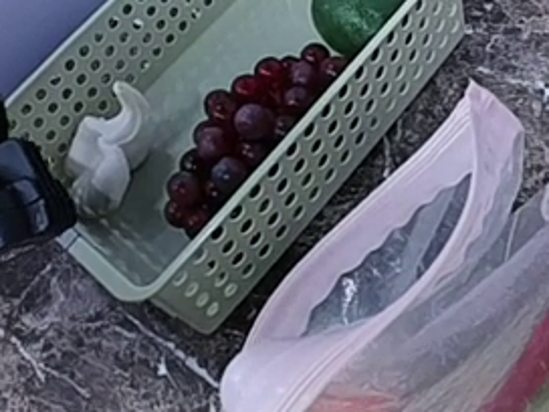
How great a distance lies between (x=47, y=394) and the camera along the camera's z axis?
41.8 centimetres

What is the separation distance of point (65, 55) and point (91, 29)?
0.090 ft

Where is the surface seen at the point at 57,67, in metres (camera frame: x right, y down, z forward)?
(-0.156, -0.097, 0.471)

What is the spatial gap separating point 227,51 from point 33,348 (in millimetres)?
262

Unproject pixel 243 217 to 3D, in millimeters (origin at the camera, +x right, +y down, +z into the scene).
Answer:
(-16, 6, 358)

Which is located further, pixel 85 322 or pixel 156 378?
pixel 85 322

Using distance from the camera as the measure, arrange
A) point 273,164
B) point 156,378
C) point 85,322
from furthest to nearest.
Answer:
point 85,322 > point 156,378 > point 273,164

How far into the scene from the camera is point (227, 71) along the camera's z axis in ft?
1.670

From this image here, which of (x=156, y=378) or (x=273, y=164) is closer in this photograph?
(x=273, y=164)

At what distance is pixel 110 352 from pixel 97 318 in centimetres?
2.8

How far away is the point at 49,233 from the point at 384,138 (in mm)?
313

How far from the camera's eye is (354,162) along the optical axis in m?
0.420

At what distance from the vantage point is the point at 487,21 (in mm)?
459

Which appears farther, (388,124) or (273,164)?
(388,124)

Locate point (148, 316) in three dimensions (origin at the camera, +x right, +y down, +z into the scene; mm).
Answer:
(-78, 69, 425)

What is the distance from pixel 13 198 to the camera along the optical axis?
14.4 centimetres

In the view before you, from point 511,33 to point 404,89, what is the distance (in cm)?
9.5

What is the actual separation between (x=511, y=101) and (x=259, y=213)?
7.10 inches

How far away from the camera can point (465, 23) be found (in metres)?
0.464

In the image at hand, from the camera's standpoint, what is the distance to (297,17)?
0.515 metres

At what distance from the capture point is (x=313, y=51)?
1.443 ft

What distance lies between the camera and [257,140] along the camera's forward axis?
39.5 centimetres

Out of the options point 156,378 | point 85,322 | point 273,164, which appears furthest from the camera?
point 85,322
